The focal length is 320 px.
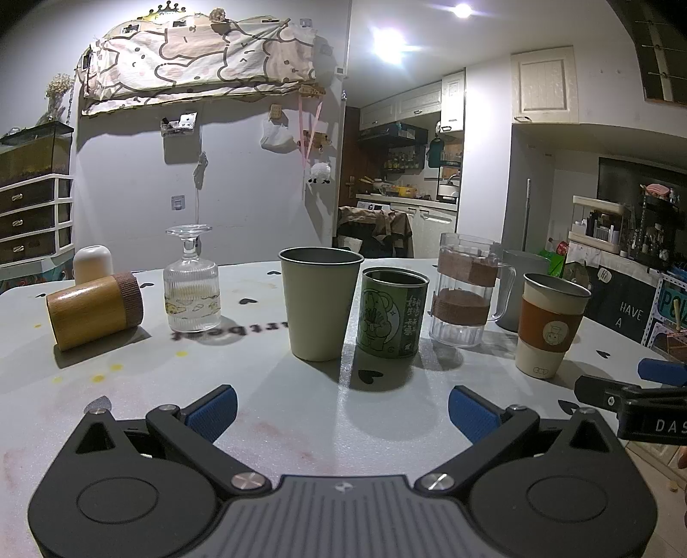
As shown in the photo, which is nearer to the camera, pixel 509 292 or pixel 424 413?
pixel 424 413

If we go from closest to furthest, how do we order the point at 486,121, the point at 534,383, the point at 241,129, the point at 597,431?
the point at 597,431, the point at 534,383, the point at 241,129, the point at 486,121

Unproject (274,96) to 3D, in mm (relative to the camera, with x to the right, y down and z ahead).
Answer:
(-267, -853, 1031)

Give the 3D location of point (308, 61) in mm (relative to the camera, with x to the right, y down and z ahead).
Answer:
(-135, -991, 964)

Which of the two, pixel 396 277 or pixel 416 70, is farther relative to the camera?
pixel 416 70

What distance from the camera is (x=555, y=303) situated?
0.858ft

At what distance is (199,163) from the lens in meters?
1.030

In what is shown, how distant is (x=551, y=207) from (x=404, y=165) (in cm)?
179.5

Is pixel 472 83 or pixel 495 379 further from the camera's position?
pixel 472 83

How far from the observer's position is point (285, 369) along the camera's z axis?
0.982 feet

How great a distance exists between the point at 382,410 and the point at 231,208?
1.121 m

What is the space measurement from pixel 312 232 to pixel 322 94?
1.956 ft

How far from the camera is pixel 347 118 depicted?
3.090 metres

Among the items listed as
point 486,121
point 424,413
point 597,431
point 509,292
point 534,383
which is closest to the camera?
point 597,431

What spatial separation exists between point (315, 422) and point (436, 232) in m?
2.240

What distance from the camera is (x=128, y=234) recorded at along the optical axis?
1006 millimetres

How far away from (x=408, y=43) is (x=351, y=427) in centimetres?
220.6

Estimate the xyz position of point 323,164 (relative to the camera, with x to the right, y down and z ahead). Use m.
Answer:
(-0.078, -0.601, 1.194)

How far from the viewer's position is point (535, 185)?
5.438 feet

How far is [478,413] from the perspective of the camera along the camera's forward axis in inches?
4.43

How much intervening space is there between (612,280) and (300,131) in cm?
158.5

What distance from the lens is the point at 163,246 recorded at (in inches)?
42.77

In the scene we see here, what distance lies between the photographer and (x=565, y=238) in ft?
5.653
